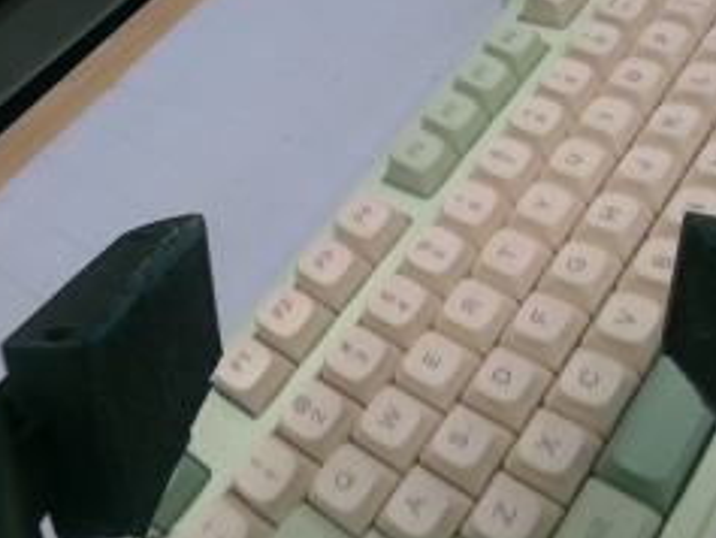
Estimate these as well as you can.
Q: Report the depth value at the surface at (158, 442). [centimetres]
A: 8.6
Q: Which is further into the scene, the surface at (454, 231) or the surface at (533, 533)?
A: surface at (454, 231)
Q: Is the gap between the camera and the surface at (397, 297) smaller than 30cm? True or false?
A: true
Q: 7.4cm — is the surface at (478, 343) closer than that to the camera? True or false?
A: false
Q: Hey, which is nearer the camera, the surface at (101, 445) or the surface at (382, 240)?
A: surface at (101, 445)
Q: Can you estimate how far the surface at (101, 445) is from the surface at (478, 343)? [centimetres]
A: 11.4
